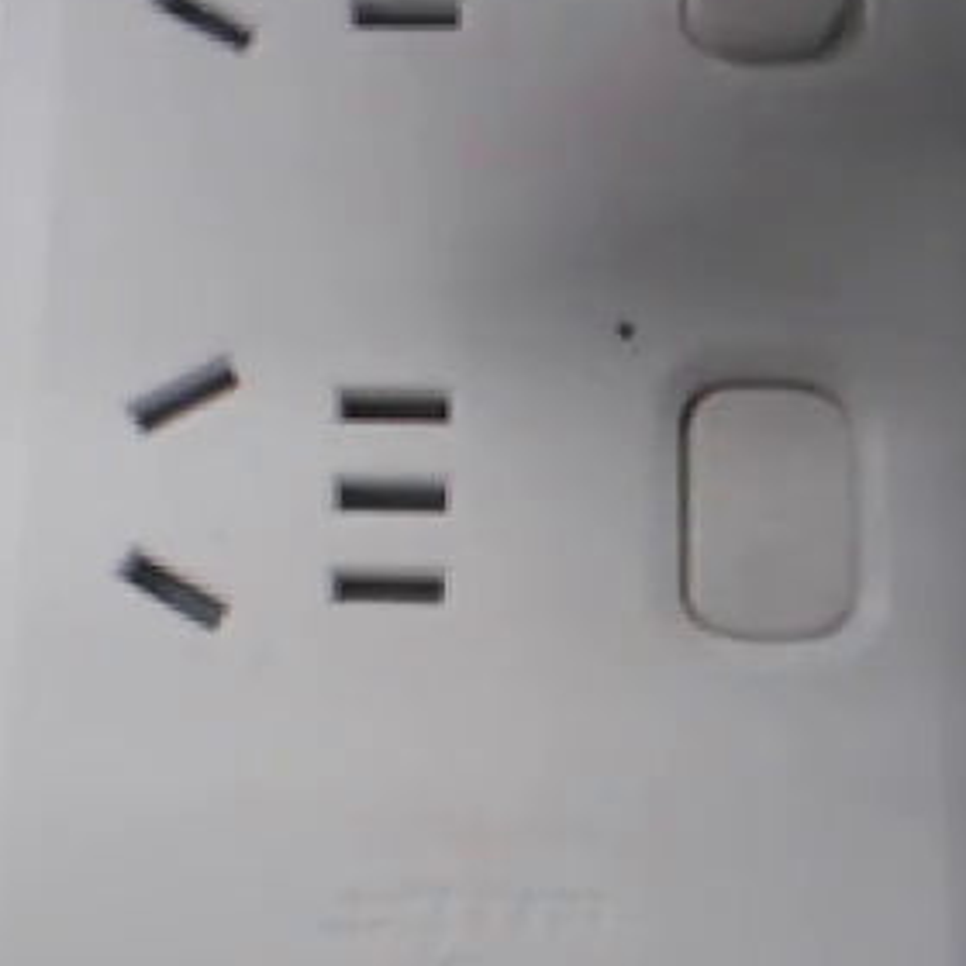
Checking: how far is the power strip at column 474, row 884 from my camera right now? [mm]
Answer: 104 mm
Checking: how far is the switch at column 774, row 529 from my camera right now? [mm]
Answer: 110 mm
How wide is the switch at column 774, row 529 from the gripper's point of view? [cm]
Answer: 1.1 cm
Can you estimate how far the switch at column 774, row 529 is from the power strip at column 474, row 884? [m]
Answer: 0.030 m
